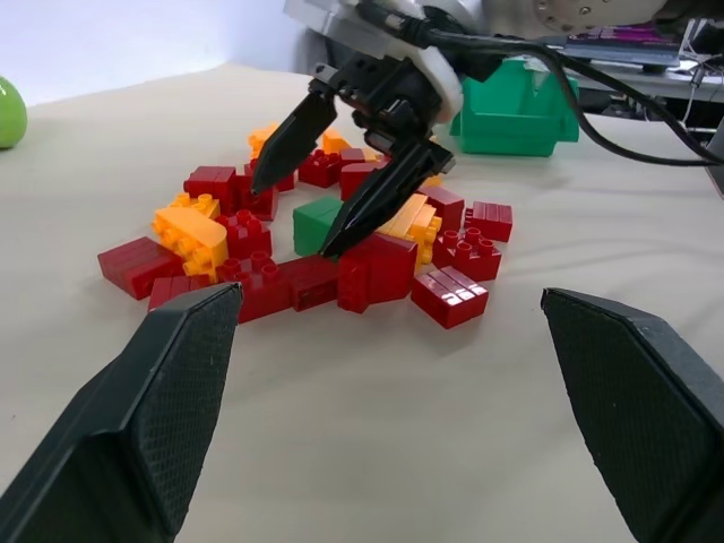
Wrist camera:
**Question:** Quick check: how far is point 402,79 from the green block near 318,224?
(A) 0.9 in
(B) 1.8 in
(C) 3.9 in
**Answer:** (C) 3.9 in

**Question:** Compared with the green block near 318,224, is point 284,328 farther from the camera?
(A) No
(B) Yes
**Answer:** (A) No

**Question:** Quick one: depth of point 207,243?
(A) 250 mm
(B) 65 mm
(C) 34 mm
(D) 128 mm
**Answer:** (A) 250 mm

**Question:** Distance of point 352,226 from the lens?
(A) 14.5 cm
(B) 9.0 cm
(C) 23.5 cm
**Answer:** (C) 23.5 cm

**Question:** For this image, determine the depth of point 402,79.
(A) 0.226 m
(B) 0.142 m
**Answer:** (A) 0.226 m

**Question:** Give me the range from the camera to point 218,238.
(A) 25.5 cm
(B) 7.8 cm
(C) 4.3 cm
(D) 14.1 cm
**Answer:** (A) 25.5 cm

